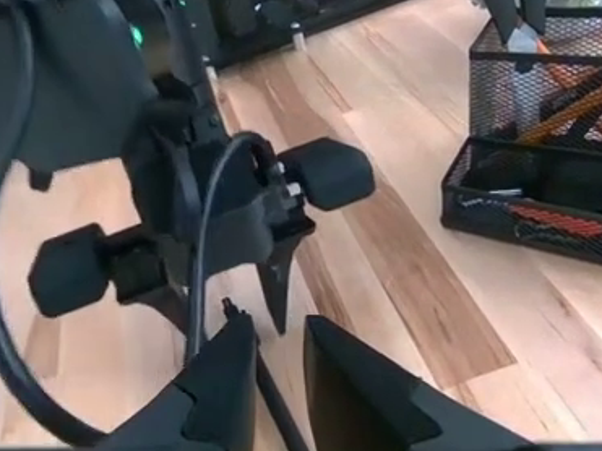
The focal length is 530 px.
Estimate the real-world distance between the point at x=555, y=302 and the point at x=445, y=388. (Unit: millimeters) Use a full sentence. A string stretched from the point at x=555, y=302 to the point at x=445, y=388 would measure 82 mm.
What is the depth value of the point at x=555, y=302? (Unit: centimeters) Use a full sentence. From the viewpoint of this photo, the point at x=555, y=302 is 31.0 cm away.
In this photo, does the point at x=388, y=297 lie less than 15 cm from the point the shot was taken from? No
